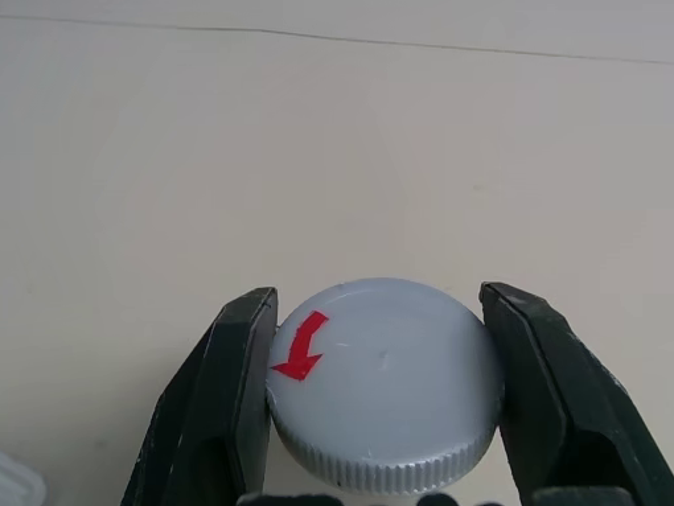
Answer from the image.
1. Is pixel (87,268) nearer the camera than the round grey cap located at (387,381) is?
No.
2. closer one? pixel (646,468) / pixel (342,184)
pixel (646,468)
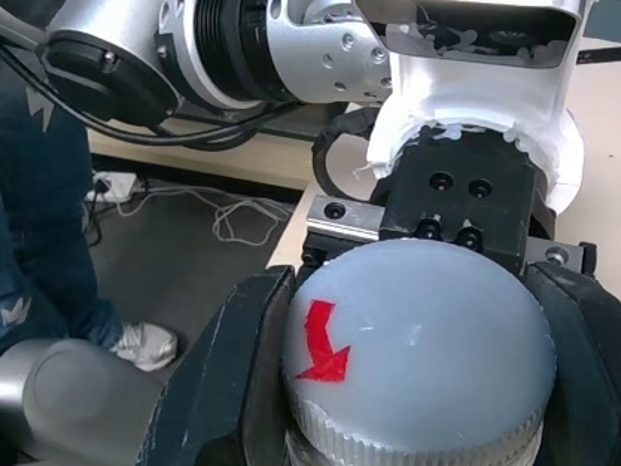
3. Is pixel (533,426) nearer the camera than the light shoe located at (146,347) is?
Yes.
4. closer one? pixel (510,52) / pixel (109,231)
pixel (510,52)
